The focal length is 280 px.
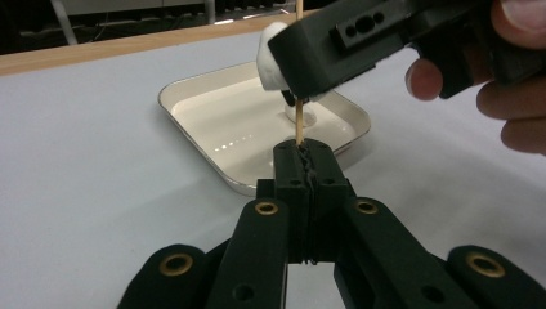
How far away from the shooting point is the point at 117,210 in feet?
0.590

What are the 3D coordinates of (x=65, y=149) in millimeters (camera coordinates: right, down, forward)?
(-160, -4, 213)

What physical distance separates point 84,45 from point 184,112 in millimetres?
236

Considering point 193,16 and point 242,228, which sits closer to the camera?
point 242,228

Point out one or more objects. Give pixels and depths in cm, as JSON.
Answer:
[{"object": "shallow white tray", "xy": [213, 116], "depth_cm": 25.8}]

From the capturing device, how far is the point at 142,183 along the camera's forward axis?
0.648 ft

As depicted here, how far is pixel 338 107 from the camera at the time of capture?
275 mm

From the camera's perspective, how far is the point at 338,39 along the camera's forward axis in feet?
0.298

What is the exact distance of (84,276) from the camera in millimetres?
150

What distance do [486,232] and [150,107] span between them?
293 millimetres

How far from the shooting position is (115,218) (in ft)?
0.577

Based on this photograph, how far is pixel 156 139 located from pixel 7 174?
0.324ft

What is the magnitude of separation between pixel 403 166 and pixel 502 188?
0.274 ft

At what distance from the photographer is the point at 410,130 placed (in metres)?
0.277

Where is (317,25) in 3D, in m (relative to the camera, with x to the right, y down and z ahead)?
(0.014, -0.042, 0.091)

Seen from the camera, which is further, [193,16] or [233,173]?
[193,16]

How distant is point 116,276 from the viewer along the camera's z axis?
0.152m

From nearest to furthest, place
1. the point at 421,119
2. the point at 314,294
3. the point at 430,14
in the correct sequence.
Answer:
1. the point at 430,14
2. the point at 314,294
3. the point at 421,119
